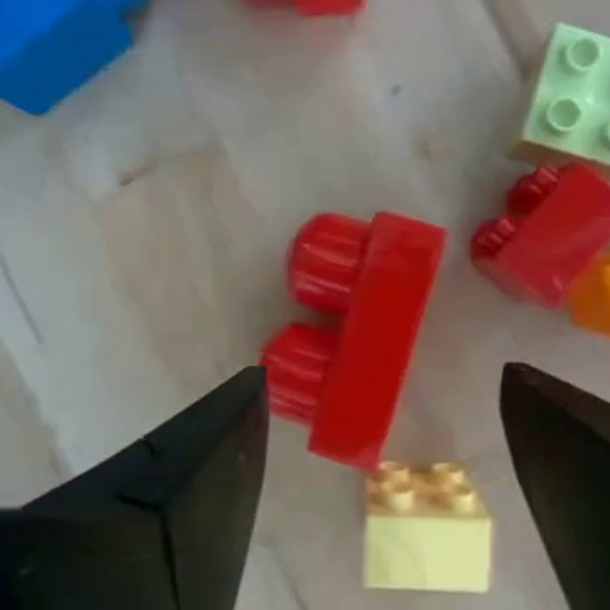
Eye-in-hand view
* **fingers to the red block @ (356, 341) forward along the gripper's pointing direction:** 2.9 cm.
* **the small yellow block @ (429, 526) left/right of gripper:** Right.
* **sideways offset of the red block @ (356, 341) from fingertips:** Left: 0.8 cm.
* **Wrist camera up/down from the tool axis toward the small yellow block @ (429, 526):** Down.
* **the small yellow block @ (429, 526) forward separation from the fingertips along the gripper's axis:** 1.4 cm.
